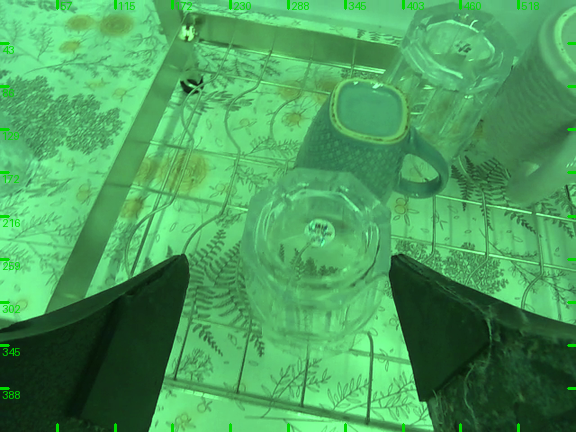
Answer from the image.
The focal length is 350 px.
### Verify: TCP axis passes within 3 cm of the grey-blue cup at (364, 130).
No

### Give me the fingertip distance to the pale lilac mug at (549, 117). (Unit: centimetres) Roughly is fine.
20 cm

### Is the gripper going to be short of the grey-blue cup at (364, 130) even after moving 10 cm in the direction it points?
No

